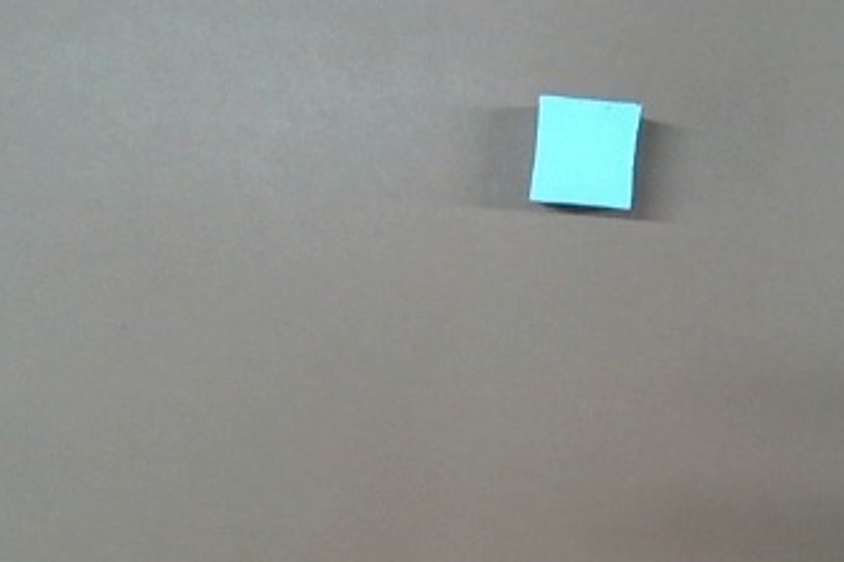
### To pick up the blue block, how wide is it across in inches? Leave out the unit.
2.2

